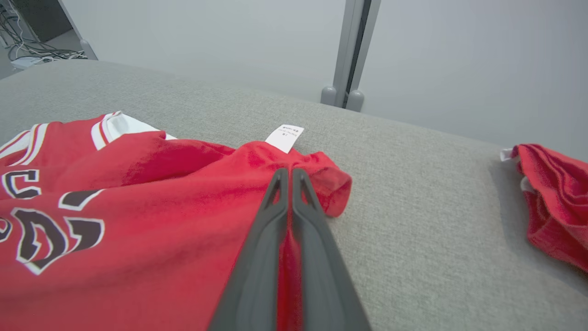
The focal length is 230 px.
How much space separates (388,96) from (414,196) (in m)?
0.396

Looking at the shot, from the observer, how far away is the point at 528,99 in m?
0.416

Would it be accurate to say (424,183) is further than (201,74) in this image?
No

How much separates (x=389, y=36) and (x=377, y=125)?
0.272 meters

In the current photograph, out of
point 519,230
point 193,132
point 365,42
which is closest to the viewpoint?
point 519,230

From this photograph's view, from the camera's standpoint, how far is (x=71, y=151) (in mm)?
204

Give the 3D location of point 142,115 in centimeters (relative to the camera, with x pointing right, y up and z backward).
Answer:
(-18.1, 5.7, -26.8)

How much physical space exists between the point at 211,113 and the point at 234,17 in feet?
1.252

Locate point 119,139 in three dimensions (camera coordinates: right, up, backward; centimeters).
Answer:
(-12.2, 1.6, -15.6)

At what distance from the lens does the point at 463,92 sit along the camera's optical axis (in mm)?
455

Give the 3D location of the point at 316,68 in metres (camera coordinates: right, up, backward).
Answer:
(0.059, 0.227, -0.534)

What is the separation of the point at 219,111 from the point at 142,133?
13.0 cm

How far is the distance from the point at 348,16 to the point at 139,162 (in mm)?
464

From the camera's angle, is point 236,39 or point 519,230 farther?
point 236,39

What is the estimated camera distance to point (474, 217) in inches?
7.20

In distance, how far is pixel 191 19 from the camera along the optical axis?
0.571 metres

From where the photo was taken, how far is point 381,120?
0.300 metres

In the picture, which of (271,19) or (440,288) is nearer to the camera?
(440,288)

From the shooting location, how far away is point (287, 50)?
0.531 meters

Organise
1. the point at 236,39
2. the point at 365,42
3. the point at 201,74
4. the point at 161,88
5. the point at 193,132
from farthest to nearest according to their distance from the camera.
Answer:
1. the point at 201,74
2. the point at 236,39
3. the point at 365,42
4. the point at 161,88
5. the point at 193,132

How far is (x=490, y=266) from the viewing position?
0.507 feet

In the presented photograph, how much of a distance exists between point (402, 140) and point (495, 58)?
1.082 feet

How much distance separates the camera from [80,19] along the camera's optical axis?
0.732 m
